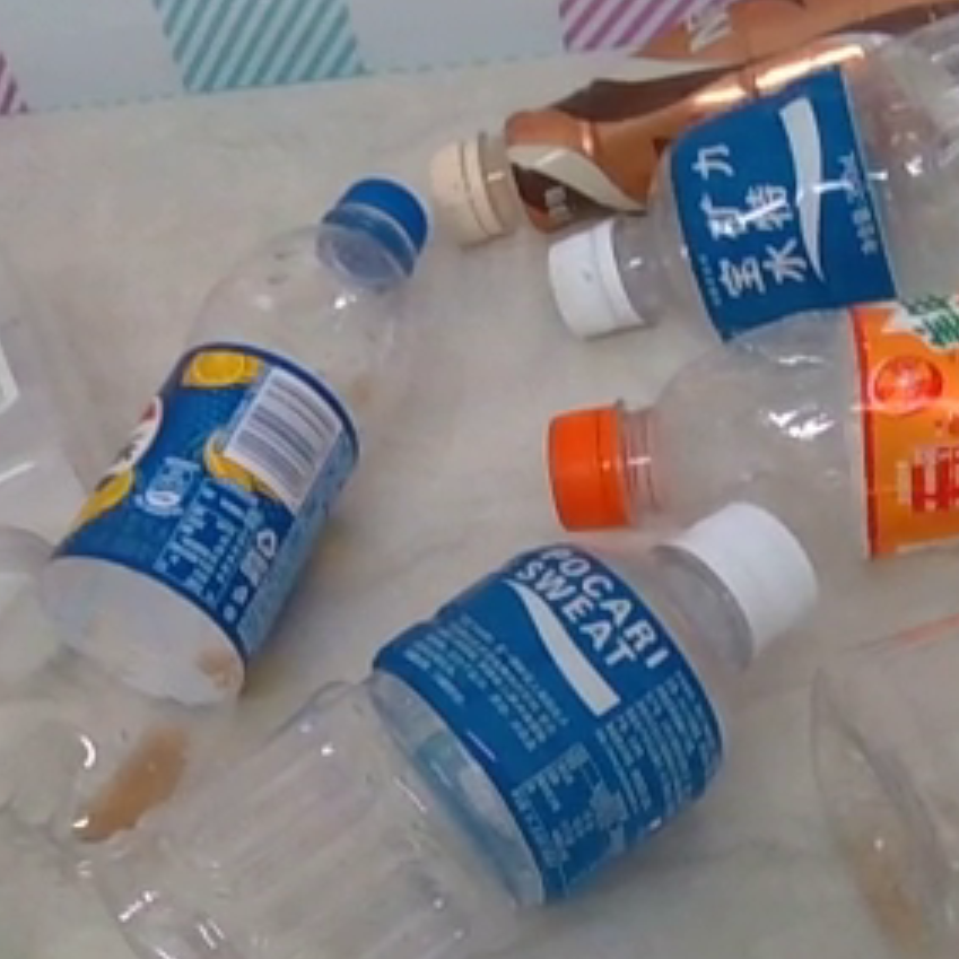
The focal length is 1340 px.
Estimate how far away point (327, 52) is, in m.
0.565
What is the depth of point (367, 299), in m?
0.373
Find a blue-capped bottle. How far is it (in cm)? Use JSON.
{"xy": [69, 726], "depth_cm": 29.3}
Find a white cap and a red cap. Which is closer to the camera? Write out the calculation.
White cap: pixel (591, 289), depth ≈ 38.1 cm
Red cap: pixel (591, 482), depth ≈ 31.9 cm
Depths: 31.9 < 38.1
Closer: red cap
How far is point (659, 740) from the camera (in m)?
0.254
